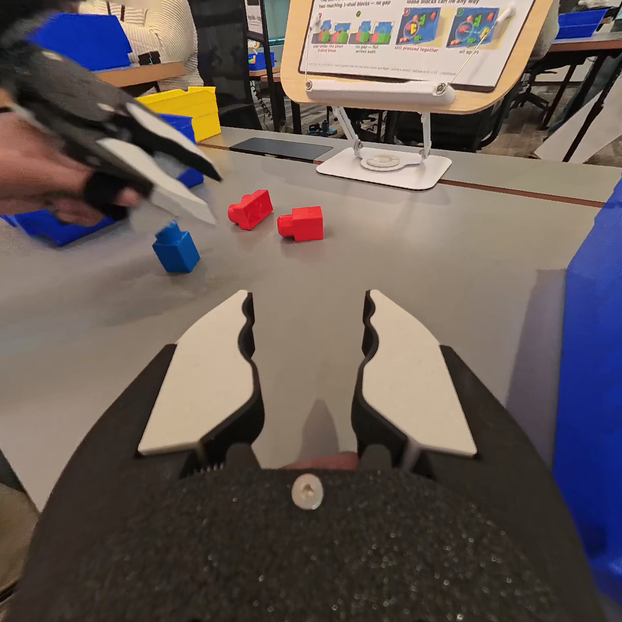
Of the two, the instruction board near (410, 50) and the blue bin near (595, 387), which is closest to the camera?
the blue bin
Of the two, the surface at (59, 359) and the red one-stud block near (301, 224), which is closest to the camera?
the surface at (59, 359)
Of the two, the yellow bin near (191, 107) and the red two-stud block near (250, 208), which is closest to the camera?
the red two-stud block
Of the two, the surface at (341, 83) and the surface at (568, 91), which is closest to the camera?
the surface at (341, 83)
